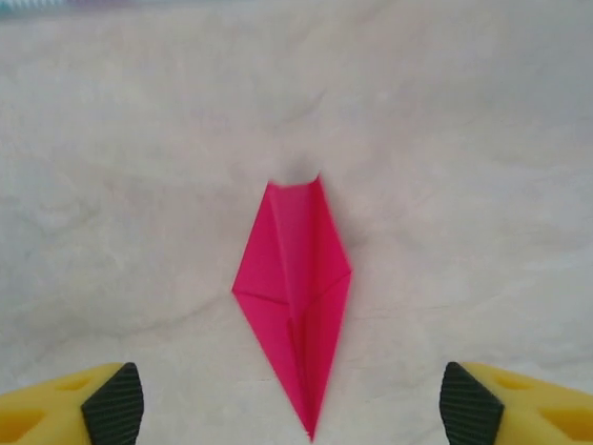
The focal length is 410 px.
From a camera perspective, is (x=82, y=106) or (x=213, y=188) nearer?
(x=213, y=188)

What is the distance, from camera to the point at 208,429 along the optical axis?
32.0 centimetres

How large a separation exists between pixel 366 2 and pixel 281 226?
0.773 ft

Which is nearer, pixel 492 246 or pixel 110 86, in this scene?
pixel 492 246

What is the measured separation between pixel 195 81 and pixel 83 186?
0.502 ft

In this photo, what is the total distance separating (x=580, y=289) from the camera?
0.968ft

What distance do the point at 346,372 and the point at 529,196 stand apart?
0.194 metres

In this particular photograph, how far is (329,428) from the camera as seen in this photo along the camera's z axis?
303 mm

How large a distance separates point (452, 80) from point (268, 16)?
0.625 ft

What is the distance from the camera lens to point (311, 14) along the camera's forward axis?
0.403 metres

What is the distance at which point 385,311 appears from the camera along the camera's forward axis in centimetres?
31.8

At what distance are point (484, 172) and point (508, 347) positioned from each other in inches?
5.27

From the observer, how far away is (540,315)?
29.6cm

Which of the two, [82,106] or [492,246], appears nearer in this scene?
[492,246]

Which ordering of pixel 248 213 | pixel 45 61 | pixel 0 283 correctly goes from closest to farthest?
pixel 248 213 < pixel 0 283 < pixel 45 61

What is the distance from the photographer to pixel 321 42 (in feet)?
1.284

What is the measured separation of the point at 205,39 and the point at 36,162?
22.0 centimetres

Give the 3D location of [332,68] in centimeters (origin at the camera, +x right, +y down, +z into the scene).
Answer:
(3.3, -14.1, 38.2)

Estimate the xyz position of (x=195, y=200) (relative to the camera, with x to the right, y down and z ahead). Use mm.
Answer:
(-93, -20, 376)

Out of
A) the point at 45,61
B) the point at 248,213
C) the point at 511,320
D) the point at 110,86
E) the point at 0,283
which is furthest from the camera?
the point at 45,61

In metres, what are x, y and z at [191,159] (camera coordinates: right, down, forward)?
(-0.099, -0.059, 0.388)

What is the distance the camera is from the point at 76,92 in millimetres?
440

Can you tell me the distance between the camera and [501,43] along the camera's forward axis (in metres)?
0.355
